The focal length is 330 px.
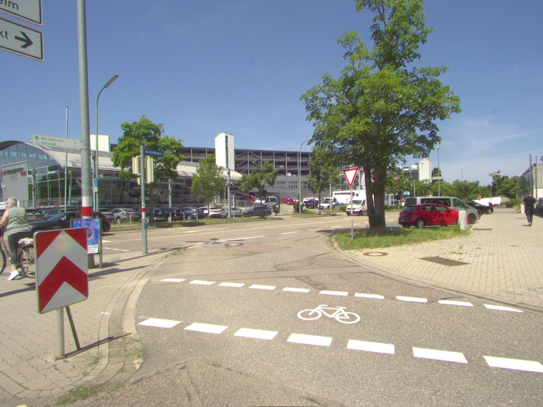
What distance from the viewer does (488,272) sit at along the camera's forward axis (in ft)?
24.3

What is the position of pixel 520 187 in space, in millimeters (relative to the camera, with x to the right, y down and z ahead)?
(55056, -3327, 71803)

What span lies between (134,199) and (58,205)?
29.7 feet

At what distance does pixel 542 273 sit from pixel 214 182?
3040 centimetres

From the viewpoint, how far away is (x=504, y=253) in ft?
31.0

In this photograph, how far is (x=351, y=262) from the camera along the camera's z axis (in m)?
9.59

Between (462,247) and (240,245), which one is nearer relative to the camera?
(462,247)

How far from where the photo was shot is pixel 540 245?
34.9 feet

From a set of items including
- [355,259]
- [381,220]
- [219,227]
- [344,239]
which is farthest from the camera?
[219,227]

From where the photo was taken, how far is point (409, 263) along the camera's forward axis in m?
8.85

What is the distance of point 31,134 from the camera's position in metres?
8.06

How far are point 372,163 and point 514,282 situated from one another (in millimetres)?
8686

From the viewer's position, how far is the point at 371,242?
12253 mm

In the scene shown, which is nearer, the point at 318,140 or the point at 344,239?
the point at 344,239

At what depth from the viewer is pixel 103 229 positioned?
8.97 m

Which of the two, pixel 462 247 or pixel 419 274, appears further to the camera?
pixel 462 247

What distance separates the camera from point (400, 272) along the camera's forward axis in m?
7.90

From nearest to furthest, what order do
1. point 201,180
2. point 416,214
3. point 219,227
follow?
point 416,214 → point 219,227 → point 201,180

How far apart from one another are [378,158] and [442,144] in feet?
11.8

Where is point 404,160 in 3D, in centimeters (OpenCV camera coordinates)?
(567, -176, 1408)

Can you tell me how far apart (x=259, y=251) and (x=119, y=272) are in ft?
16.4

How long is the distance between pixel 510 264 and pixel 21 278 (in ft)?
37.4

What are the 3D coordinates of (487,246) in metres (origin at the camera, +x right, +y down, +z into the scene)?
(7.32, 1.39, 11.00)
